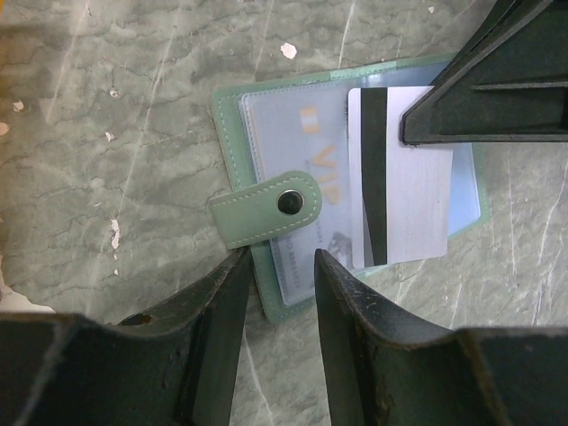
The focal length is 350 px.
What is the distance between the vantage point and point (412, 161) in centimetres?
17.6

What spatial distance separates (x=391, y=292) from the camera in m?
0.20

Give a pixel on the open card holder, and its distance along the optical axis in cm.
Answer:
(293, 149), 15.8 cm

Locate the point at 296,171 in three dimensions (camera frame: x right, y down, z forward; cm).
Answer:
(0.6, -1.8, 15.7)

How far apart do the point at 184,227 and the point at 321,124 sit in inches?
3.02

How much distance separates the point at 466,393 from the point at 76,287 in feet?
0.42

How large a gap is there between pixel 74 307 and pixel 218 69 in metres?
0.10

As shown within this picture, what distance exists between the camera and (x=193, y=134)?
139 millimetres

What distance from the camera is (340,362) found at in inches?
3.32

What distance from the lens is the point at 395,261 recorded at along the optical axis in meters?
0.18

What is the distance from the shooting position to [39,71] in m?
0.11

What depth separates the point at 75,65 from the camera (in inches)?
4.67

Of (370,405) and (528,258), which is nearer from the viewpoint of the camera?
(370,405)

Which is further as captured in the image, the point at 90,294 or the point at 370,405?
the point at 90,294

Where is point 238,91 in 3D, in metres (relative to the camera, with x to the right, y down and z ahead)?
(-0.019, -0.050, 0.146)

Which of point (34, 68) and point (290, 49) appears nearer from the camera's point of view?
point (34, 68)

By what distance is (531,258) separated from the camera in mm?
264

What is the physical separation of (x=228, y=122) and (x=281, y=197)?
0.126ft
